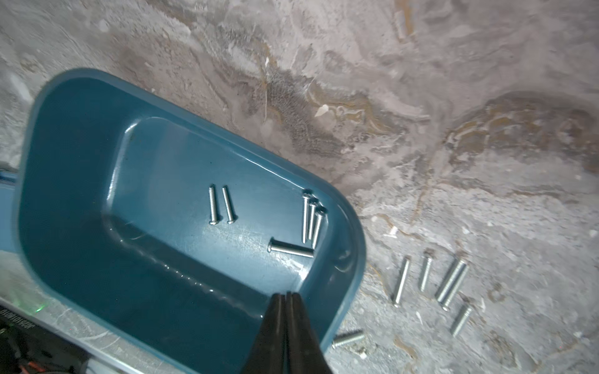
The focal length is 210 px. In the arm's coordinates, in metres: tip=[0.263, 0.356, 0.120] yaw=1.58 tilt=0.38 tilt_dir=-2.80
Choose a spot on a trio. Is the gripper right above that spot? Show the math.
Trio: at (311, 220)
Where the gripper would land: (304, 231)
Offset right in the image ≈ 0.007 m
Offset up in the image ≈ 0.010 m
Image right, in the arm's axes = (cos(yaw), sin(yaw)) = (cos(1.58), sin(1.58)) = (-0.009, 1.000)
Image up, in the arm's axes = (-sin(yaw), cos(yaw)) = (-1.000, -0.009)
Move = offset right × image right + offset up × image up = 0.007 × (-0.009, 1.000) + 0.010 × (-1.000, -0.009) = (-0.010, 0.007) m
New position = tip + move = (0.263, 0.356) + (-0.010, 0.007) = (0.253, 0.363) m
Length of the move = √((-0.010)² + 0.007²) = 0.012 m
Lined up (within 0.02 m)? 0.012 < 0.02, so yes
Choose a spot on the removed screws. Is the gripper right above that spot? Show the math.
Removed screws: at (450, 284)
Where the gripper would land: (304, 231)
Offset right in the image ≈ 0.131 m
Offset up in the image ≈ -0.040 m
Image right, in the arm's axes = (cos(yaw), sin(yaw)) = (cos(1.58), sin(1.58)) = (-0.009, 1.000)
Image up, in the arm's axes = (-sin(yaw), cos(yaw)) = (-1.000, -0.009)
Move = offset right × image right + offset up × image up = 0.131 × (-0.009, 1.000) + (-0.040) × (-1.000, -0.009) = (0.039, 0.131) m
New position = tip + move = (0.263, 0.356) + (0.039, 0.131) = (0.302, 0.487) m
Length of the move = √(0.039² + 0.131²) = 0.137 m
Lined up (within 0.02 m)? 0.137 ≥ 0.02, so no
